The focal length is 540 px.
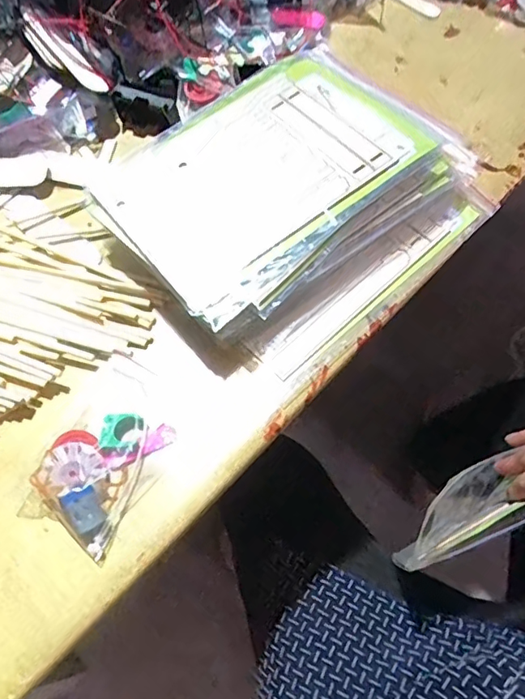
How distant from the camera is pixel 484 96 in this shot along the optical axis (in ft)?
1.564

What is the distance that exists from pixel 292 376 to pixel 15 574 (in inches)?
8.28

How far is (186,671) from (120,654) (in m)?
0.121

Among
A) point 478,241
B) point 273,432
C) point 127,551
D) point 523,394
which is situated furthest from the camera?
point 478,241

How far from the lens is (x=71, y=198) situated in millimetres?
444

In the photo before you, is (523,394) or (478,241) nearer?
(523,394)

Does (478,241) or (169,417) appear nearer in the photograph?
(169,417)

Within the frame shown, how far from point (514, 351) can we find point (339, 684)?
55.7 centimetres

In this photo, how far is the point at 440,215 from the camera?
0.417m

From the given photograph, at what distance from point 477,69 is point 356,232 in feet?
0.775

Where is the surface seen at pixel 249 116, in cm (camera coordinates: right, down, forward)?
(-0.9, -17.6, 40.7)

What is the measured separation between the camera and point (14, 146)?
461 millimetres

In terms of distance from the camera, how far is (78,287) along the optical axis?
0.396m

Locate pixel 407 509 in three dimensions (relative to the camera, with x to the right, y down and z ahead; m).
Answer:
(0.269, 0.296, 0.987)

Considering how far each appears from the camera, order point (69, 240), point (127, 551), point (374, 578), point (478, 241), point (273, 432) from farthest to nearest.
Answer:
point (478, 241) > point (374, 578) > point (69, 240) > point (273, 432) > point (127, 551)

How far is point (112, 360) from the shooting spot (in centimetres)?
37.5

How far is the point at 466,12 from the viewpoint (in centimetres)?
53.5

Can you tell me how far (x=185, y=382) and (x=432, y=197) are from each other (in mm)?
233

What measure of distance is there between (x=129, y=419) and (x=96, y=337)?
70mm

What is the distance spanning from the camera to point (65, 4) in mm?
448

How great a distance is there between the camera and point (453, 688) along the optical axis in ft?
1.216

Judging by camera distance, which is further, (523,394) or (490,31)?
(523,394)

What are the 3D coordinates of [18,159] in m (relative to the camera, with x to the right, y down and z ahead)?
(-0.208, -0.161, 0.457)
